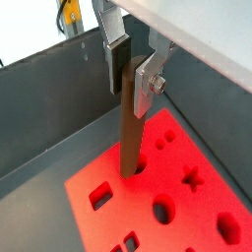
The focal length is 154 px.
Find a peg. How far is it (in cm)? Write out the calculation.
Pixel: (130, 129)
Opposite edges: (131, 175), (134, 57)
Size in the image = sqrt((134 - 131)**2 + (175 - 57)**2) = 118 px
Physical size ~ 14.4 cm
Depth = focal length * physical size / size in the image = 154 * 14.4 / 118 = 18.8 cm
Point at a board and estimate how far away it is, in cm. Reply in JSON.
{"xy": [196, 212], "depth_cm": 23.6}
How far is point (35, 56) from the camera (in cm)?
26.7
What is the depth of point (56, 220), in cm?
27.9
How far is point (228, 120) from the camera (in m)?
0.313
